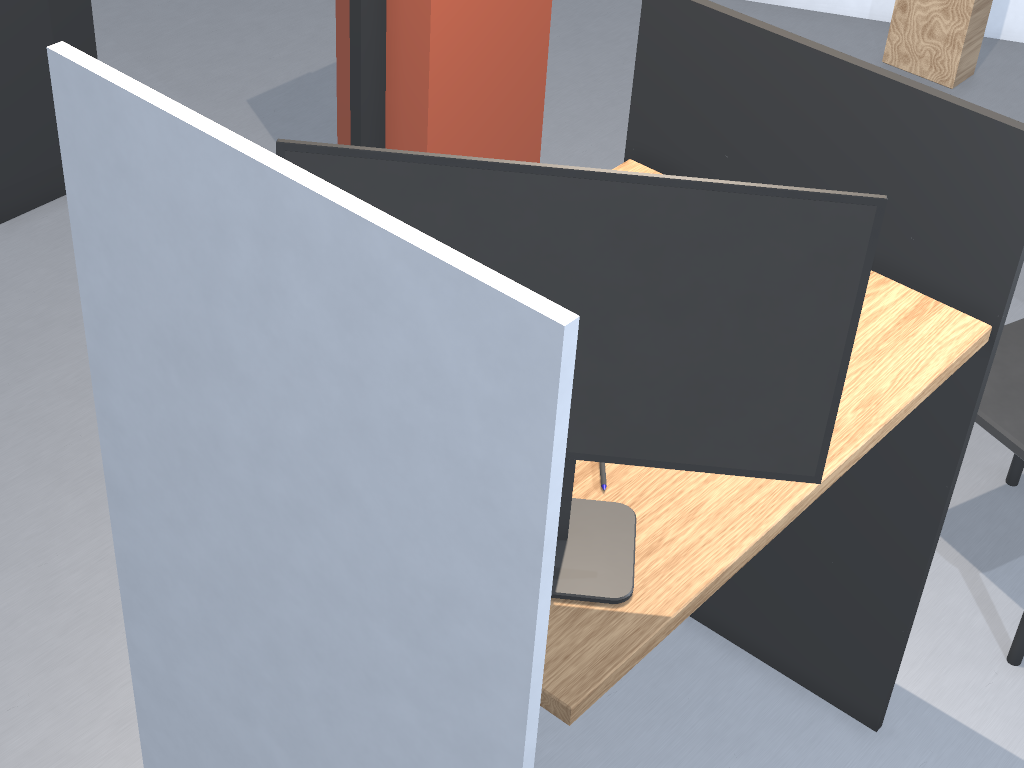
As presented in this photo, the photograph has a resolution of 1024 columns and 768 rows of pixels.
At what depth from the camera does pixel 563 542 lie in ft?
6.341

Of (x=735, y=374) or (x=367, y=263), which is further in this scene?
(x=735, y=374)

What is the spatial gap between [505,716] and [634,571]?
322 millimetres

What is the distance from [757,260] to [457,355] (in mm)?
386

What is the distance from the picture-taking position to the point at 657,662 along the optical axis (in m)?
3.022

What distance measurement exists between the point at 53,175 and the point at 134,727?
179.7 centimetres

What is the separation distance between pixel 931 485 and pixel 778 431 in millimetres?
873

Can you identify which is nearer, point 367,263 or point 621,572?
point 367,263

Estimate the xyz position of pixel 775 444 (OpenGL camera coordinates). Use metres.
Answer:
(0.297, -0.068, -1.803)

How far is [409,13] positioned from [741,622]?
5.219 feet

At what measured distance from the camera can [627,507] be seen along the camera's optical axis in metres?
1.988

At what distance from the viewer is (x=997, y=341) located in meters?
2.379

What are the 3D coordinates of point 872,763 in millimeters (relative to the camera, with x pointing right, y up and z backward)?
(645, -679, -2861)

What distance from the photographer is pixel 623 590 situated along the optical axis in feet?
6.151

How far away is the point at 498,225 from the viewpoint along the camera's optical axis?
1656 mm

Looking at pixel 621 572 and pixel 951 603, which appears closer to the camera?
pixel 621 572

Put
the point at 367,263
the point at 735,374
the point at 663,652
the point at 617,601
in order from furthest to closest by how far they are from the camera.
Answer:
the point at 663,652 → the point at 617,601 → the point at 735,374 → the point at 367,263

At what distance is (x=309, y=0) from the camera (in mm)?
5179

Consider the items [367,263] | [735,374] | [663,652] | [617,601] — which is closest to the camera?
[367,263]

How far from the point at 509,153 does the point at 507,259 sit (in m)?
2.473

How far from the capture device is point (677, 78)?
8.330ft

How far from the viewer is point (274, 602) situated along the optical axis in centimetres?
188.1

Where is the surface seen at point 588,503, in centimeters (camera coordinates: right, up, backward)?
(9.5, -14.9, -199.0)
